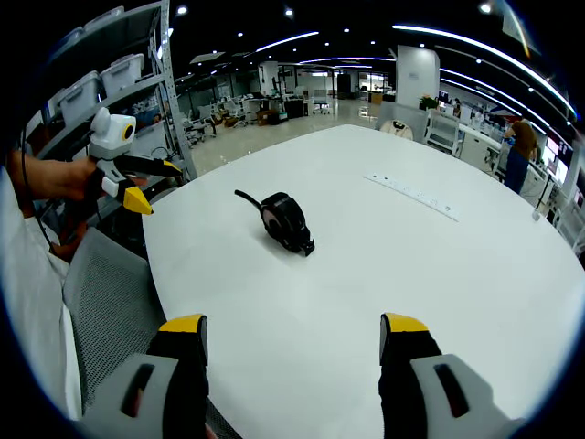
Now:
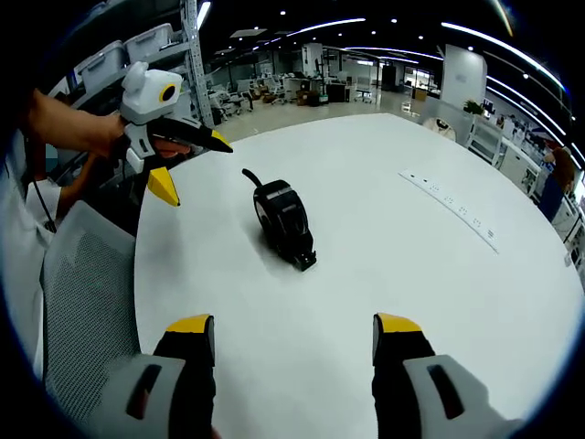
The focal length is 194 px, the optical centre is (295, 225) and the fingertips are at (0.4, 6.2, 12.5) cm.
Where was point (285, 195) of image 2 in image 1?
[288, 201]
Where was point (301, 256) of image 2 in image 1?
[303, 245]
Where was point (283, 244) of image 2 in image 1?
[290, 238]
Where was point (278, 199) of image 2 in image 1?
[283, 205]
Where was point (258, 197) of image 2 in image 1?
[267, 206]
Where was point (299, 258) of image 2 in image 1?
[302, 247]
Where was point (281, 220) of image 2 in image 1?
[288, 220]
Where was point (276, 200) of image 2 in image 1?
[282, 206]
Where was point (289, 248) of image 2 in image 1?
[294, 240]
